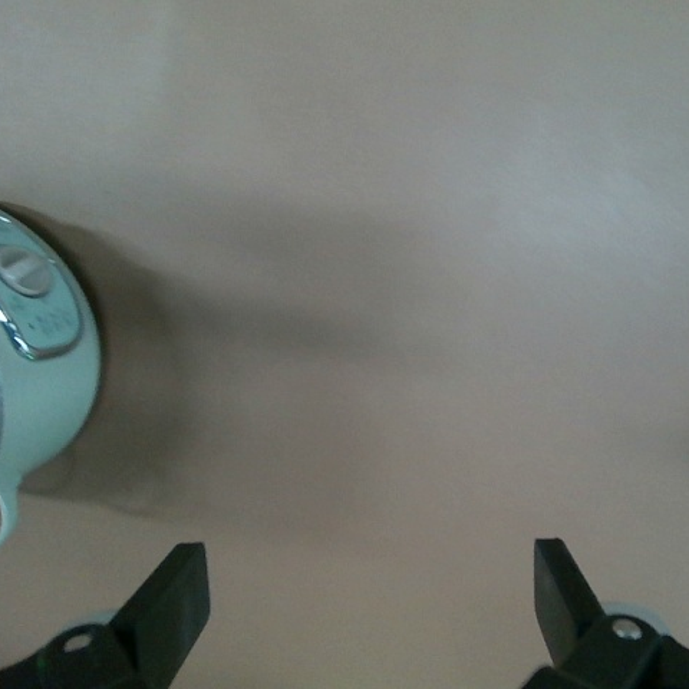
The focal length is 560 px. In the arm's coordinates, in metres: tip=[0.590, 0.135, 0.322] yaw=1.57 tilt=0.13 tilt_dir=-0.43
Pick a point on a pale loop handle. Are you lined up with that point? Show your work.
Pale loop handle: at (6, 494)
Spot straight below the gripper: (413, 329)
Error right in the picture ≈ -0.278 m
Error up in the picture ≈ -0.087 m
Picture right, in the arm's axes = (cos(yaw), sin(yaw)) = (cos(1.57), sin(1.57)) = (0.001, 1.000)
Picture up, in the arm's axes = (-sin(yaw), cos(yaw)) = (-1.000, 0.001)
Move = error right × picture right + error up × picture up = -0.278 × (0.001, 1.000) + (-0.087) × (-1.000, 0.001) = (0.087, -0.278) m
Target = tip + move = (0.590, 0.135) + (0.087, -0.278) = (0.677, -0.143) m
Length of the move = √(0.087² + (-0.278)²) = 0.291 m
Lined up (within 0.02 m)? 0.291 ≥ 0.02, so no
